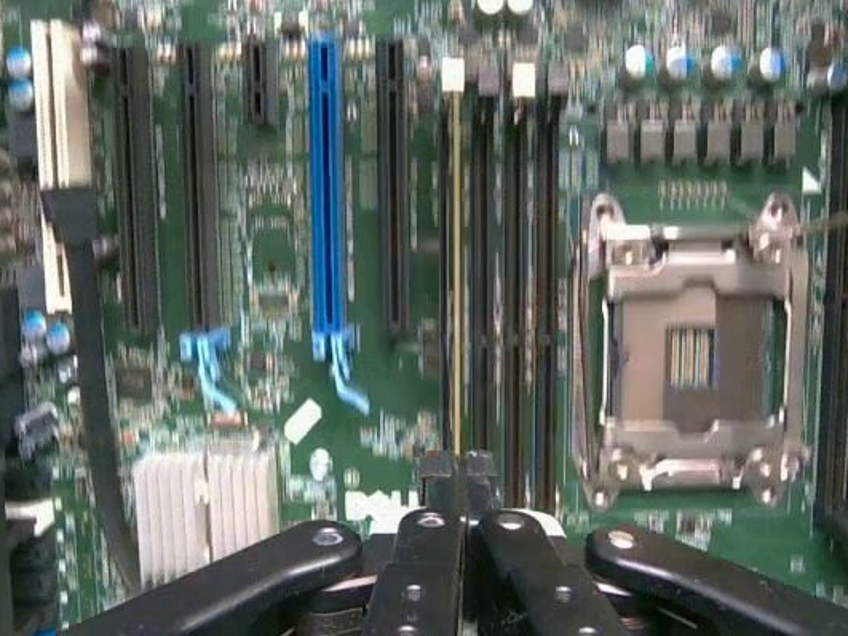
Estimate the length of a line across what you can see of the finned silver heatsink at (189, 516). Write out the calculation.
Real size ~ 4.5 cm
Edge pixels: (137, 519), (278, 513)
Size in pixels = sqrt((278 - 137)**2 + (519 - 513)**2) = 141 px
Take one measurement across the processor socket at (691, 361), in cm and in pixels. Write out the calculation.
Real size ~ 8.5 cm
Edge pixels: (691, 227), (691, 486)
Size in pixels = 486 - 227 = 259 px
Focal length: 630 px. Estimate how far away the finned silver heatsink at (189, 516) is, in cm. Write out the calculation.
Distance = focal length * real size / size in pixels = 630 * 4.5 / 141 = 20.1 cm
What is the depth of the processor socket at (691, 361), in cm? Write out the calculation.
Distance = focal length * real size / size in pixels = 630 * 8.5 / 259 = 20.7 cm
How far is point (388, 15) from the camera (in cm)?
19.8
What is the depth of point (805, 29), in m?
0.197
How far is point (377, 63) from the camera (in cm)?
19.3
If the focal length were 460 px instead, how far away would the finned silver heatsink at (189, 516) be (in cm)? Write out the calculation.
Distance = focal length * real size / size in pixels = 460 * 4.5 / 141 = 14.7 cm
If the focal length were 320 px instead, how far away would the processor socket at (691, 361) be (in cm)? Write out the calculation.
Distance = focal length * real size / size in pixels = 320 * 8.5 / 259 = 10.5 cm
